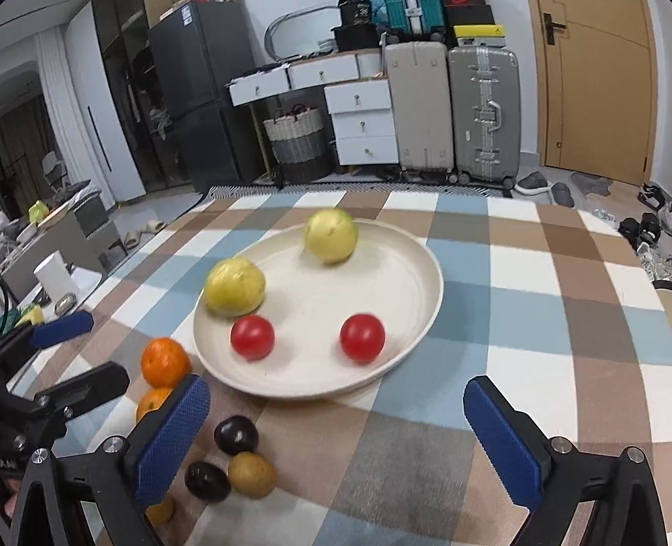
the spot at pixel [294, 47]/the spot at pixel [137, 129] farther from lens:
the spot at pixel [137, 129]
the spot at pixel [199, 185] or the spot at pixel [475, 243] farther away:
the spot at pixel [199, 185]
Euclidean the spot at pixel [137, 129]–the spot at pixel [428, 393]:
12 feet
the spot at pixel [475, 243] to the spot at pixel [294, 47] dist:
9 feet
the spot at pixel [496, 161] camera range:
6 feet
